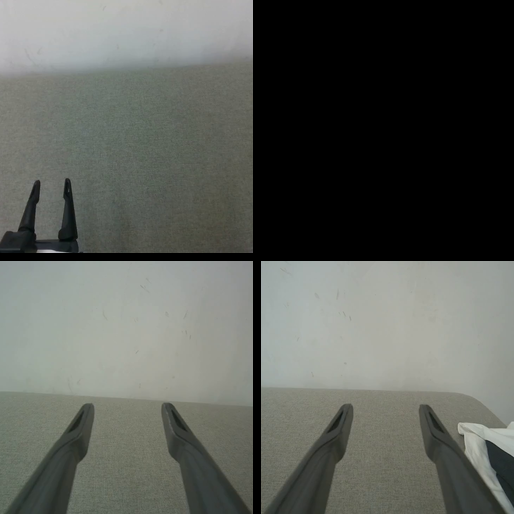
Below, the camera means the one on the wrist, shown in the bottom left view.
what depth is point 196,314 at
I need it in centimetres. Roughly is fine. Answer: Looks like 57 cm.
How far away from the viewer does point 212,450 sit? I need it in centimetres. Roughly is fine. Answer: 33 cm.
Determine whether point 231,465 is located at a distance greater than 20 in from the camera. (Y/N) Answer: N
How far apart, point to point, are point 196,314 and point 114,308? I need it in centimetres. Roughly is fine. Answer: approx 28 cm
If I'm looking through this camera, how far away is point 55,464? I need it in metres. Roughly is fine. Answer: Approximately 0.07 m.
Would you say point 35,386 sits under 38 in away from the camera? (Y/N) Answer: Y
